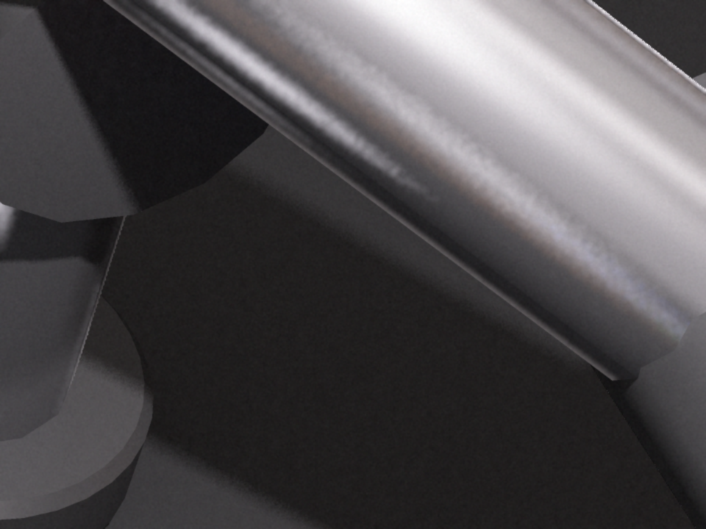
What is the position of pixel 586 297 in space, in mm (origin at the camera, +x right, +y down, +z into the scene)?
(61, 9, 865)

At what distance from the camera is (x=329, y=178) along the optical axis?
4.008ft

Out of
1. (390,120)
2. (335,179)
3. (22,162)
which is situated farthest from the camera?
(335,179)

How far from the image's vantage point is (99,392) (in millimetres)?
1054

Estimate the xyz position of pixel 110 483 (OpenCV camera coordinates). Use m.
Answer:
(-0.076, 0.069, 1.032)

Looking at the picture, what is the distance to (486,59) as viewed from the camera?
0.841 m

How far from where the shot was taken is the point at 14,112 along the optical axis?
2.947ft

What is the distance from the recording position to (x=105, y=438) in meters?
1.040

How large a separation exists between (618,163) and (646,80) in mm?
26

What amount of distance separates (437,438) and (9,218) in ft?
0.756

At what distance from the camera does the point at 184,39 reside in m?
0.847

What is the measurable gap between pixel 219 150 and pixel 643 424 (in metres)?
0.151

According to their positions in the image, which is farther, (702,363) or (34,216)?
(34,216)

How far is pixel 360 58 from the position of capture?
837 mm

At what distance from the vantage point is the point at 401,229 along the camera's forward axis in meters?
1.212

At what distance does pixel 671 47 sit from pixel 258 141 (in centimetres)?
20.8

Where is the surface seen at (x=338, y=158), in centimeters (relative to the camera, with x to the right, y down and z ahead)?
(-0.4, -2.8, 86.1)

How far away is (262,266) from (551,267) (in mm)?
325

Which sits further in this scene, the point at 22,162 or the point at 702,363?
the point at 22,162

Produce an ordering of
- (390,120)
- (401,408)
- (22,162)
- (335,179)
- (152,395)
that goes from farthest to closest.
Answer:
(335,179)
(401,408)
(152,395)
(22,162)
(390,120)

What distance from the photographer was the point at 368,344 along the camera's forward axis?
45.69 inches

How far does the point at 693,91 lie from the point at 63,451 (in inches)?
10.26

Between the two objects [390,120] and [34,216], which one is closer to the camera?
[390,120]
